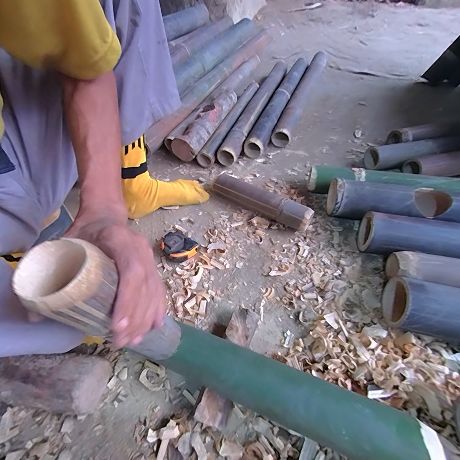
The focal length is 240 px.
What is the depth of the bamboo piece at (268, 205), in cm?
56.8
